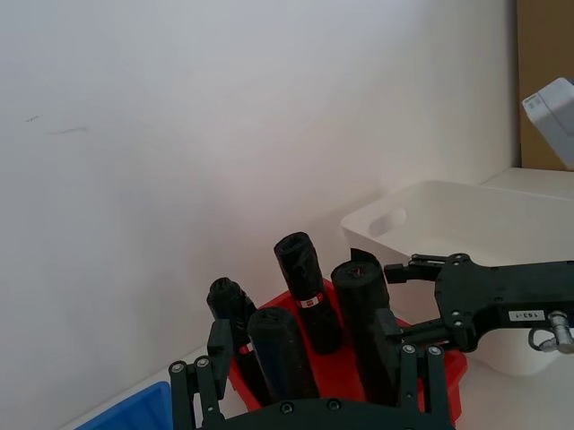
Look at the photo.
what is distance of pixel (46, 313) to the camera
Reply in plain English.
Measured from the camera, pixel (46, 313) is 43.4 centimeters away.

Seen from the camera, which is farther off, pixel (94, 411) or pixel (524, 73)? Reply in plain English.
Of pixel (94, 411) and pixel (524, 73), the camera is farther from pixel (524, 73).

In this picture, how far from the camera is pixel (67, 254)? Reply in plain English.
The camera is separated from pixel (67, 254) by 43.4 centimeters.

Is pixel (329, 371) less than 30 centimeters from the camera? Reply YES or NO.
NO.

